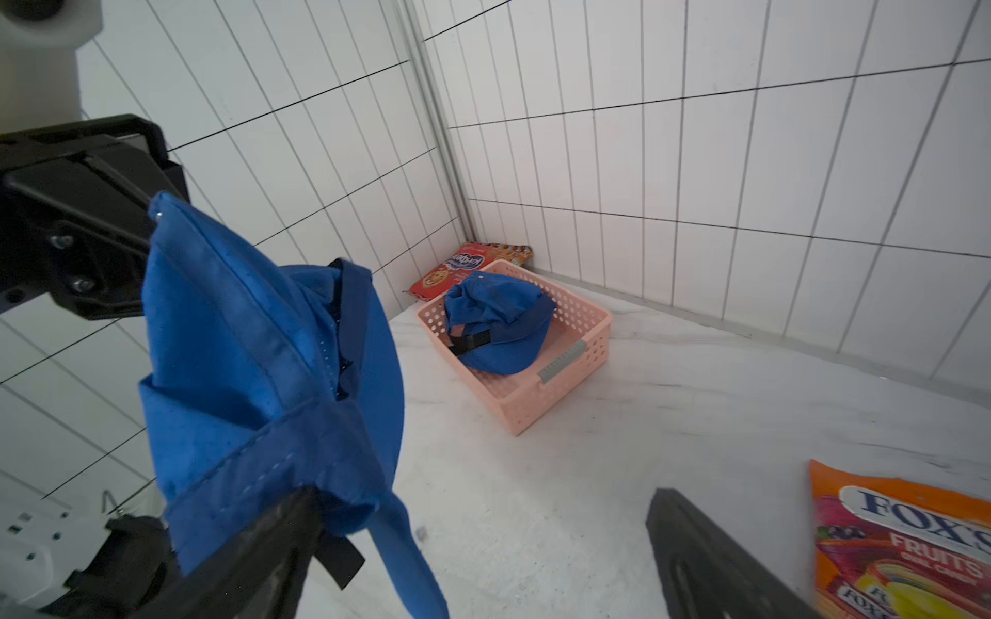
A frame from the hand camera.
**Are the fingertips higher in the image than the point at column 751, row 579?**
yes

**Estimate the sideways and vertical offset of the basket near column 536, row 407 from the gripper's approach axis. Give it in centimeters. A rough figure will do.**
right 7cm / down 24cm

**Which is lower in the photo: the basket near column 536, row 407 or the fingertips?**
the fingertips

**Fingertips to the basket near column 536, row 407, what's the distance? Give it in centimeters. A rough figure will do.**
40cm

